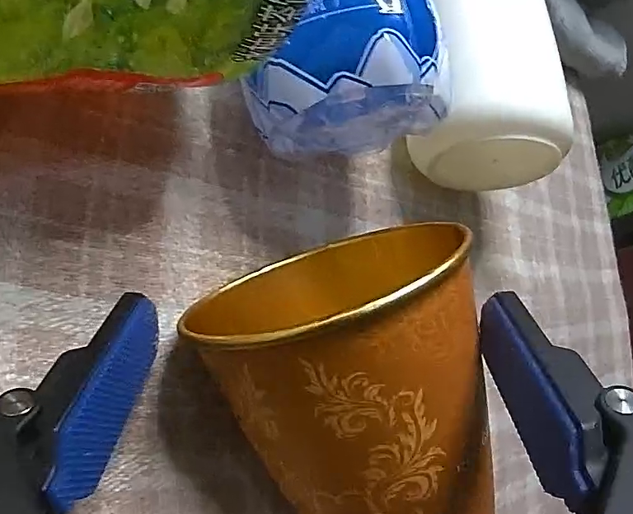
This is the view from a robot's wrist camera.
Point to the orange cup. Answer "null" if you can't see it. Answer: (372,391)
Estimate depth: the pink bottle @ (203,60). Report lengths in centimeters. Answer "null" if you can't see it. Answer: null
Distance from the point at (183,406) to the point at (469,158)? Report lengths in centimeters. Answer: 13.1
